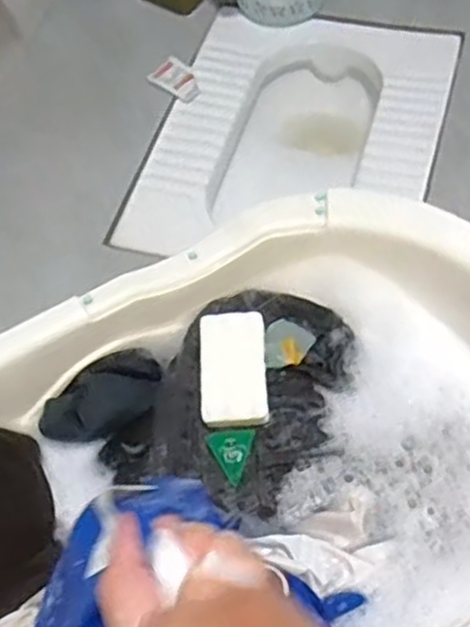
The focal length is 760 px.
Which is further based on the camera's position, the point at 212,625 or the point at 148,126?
the point at 148,126

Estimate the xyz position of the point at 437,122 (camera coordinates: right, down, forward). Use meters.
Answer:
(0.324, -0.304, 1.219)

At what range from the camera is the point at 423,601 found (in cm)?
68.4

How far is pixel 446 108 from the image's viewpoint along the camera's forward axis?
4.052 ft

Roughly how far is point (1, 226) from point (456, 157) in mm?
697

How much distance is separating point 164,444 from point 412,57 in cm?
87.9

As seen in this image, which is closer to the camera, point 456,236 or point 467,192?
point 456,236

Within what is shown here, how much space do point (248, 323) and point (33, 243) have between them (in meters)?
0.476

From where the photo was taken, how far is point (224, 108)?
4.175 ft

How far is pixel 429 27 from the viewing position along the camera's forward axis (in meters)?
1.355

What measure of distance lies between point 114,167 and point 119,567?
2.914 feet

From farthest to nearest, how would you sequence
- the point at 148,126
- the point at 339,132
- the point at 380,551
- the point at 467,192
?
the point at 339,132 → the point at 148,126 → the point at 467,192 → the point at 380,551

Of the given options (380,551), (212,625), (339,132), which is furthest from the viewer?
(339,132)

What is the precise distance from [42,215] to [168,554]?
2.844ft

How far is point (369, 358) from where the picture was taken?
2.730ft

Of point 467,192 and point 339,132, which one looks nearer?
point 467,192

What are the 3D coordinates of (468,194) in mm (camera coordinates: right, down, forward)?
(353, -179, 1142)

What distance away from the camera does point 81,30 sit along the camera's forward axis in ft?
4.586

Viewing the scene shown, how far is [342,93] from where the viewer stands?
138.0cm

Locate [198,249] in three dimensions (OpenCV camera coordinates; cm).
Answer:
(-3.9, -7.0, 85.0)

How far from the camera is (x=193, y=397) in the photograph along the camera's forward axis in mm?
794

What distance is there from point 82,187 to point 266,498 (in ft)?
2.085

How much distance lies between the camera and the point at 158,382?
32.28 inches
